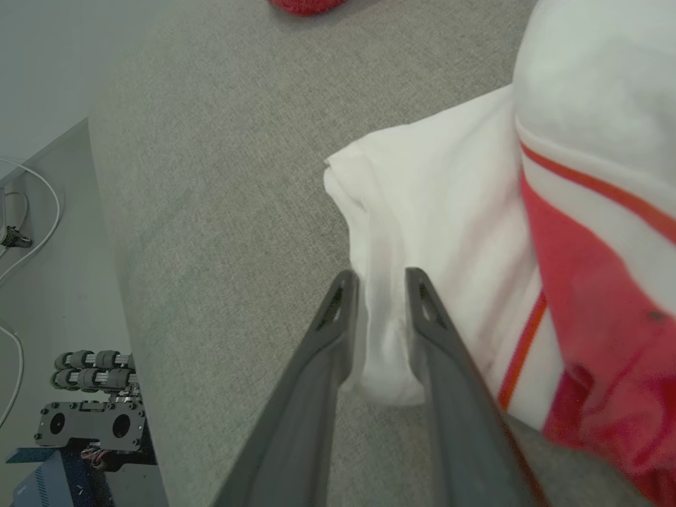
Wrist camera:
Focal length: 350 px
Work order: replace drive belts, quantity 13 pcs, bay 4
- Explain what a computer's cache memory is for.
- It keeps frequently used data close to the processor so that it can be reached faster.
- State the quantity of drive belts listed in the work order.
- 13 pcs
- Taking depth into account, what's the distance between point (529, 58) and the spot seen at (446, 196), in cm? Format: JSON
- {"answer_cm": 5.1}
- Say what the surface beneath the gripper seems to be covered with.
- Grey woven fabric
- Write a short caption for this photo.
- Robot gripper reaching for white and red fabric
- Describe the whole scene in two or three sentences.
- A gripper with two dark fingers is at the edge of a white and red piece of fabric lying on a grey textured surface. Part of another red item shows at the top edge. On the left, below the surface, there is a pale floor with white cables and a machine with small rollers.
